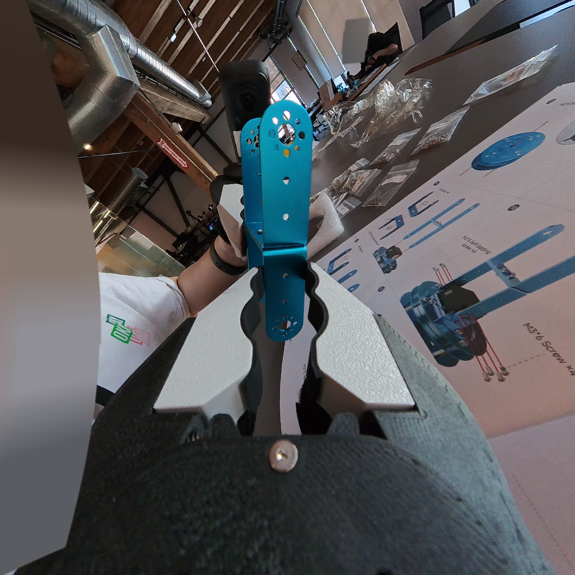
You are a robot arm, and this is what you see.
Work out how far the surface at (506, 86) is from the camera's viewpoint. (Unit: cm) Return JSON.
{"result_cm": 23.8}

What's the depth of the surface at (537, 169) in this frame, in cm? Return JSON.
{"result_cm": 14.8}

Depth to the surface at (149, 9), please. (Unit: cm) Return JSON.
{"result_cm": 310.8}

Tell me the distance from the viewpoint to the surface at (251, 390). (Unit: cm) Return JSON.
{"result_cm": 7.3}

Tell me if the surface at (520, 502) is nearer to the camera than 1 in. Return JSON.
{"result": false}

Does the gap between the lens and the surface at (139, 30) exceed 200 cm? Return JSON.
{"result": true}

